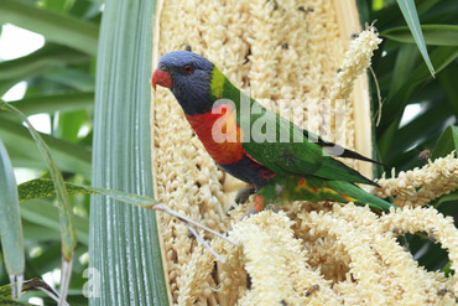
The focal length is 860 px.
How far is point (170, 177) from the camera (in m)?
0.816
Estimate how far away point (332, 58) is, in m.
0.931
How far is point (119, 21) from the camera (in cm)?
89.7
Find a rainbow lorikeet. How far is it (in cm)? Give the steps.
Position in the image: (255, 150)
Opposite edges: (156, 68), (386, 209)
Apparent size = √((386 - 156)² + (209 - 68)²) = 270 px
Real size ≈ 26.0 cm
Depth = focal length · real size / apparent size = 860 · 26.0 / 270 = 82.8 cm
